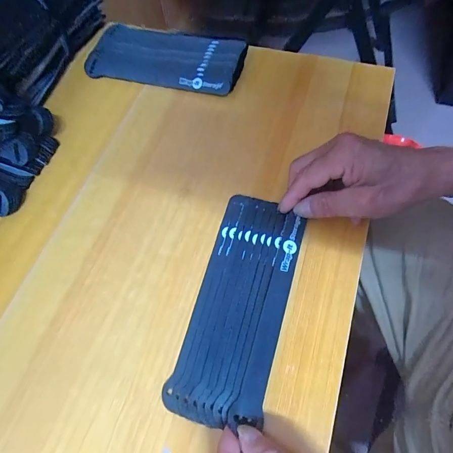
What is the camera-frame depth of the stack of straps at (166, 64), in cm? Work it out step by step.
Edges: (91, 50), (241, 71)
Actual span across the view ≈ 19.9 cm
Span in the image = √((241 - 91)² + (71 - 50)²) = 151 px
Focal length ≈ 320 px
Depth = focal length · actual span / span in the image = 320 · 19.9 / 151 = 42.2 cm
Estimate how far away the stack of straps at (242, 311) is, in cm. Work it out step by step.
Edges: (258, 198), (209, 428)
Actual span across the view ≈ 20.9 cm
Span in the image = √((258 - 209)² + (428 - 198)²) = 235 px
Depth = focal length · actual span / span in the image = 320 · 20.9 / 235 = 28.5 cm
